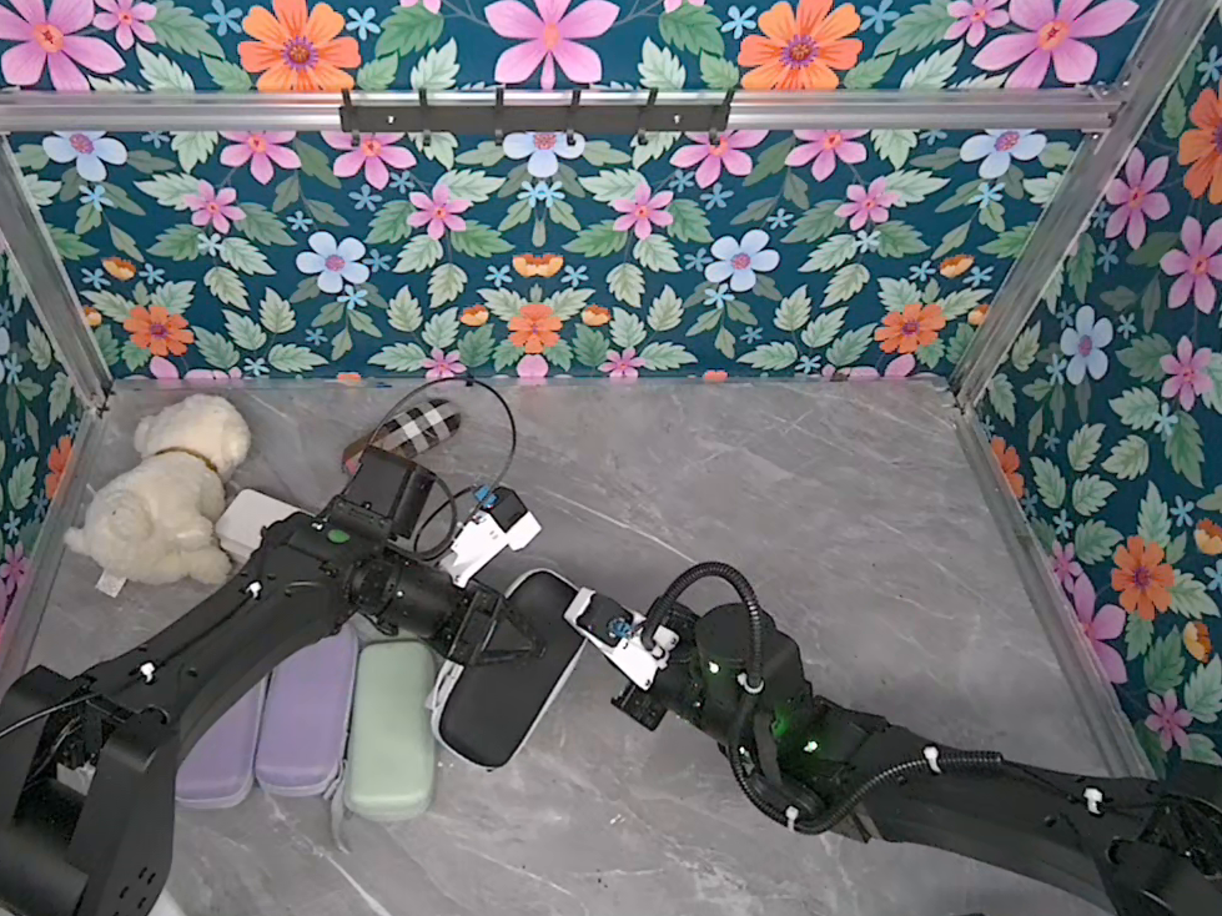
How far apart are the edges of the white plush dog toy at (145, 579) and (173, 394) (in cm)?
22.2
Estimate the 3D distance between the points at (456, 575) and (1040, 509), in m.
0.80
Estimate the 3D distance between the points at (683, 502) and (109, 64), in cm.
78.8
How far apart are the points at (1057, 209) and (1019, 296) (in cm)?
12.6
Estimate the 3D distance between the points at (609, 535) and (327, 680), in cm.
36.7
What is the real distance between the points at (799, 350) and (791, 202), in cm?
23.4
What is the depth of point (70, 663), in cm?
98.2
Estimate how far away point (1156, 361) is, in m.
0.94
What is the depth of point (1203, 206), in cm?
87.3
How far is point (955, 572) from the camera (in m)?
1.05
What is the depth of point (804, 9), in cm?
88.9
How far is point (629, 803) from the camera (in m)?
0.88
